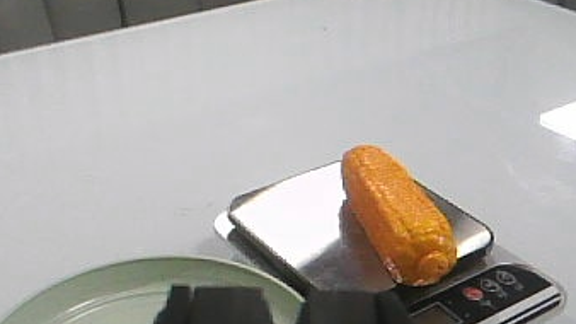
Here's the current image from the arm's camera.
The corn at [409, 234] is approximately 4 centimeters in width.
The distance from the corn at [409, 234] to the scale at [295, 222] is 10 centimeters.
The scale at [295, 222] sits 55 centimeters from the camera.
